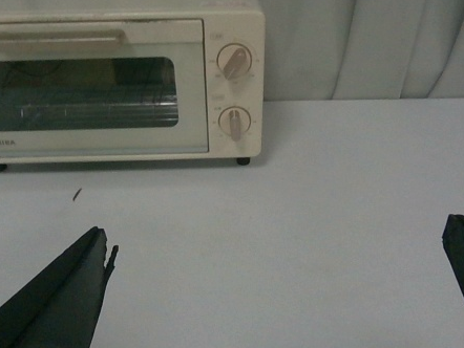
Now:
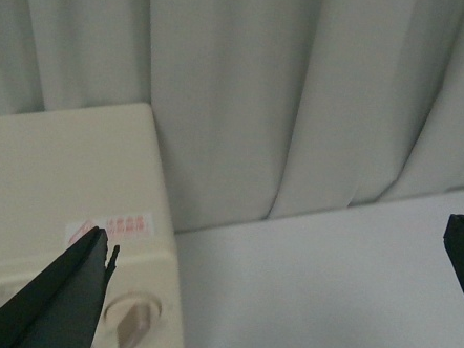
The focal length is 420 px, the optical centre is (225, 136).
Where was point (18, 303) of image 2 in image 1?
on the gripper
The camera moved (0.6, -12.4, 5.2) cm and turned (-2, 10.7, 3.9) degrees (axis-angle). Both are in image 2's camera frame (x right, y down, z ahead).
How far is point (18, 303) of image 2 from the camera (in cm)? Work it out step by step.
In image 1: it moves with the camera, so can't triangulate
Estimated depth: about 7.3 cm
